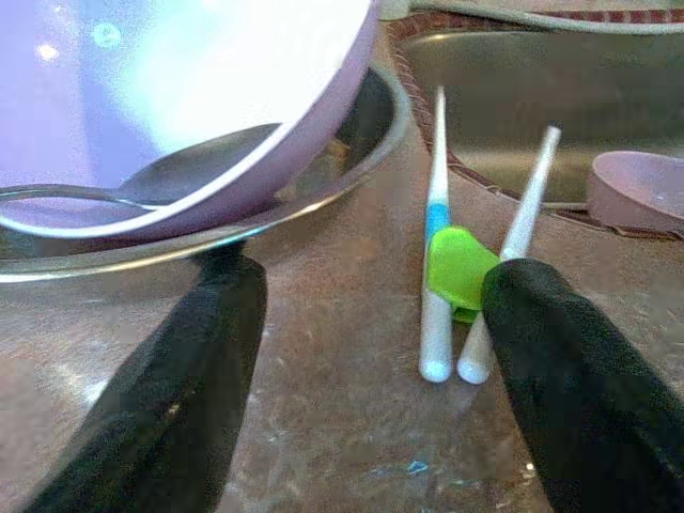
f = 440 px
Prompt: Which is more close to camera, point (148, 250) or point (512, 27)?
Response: point (148, 250)

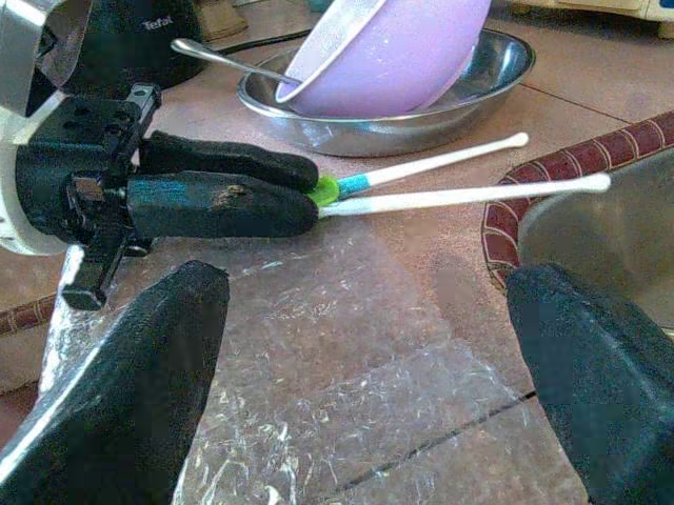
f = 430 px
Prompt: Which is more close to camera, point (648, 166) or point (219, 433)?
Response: point (219, 433)

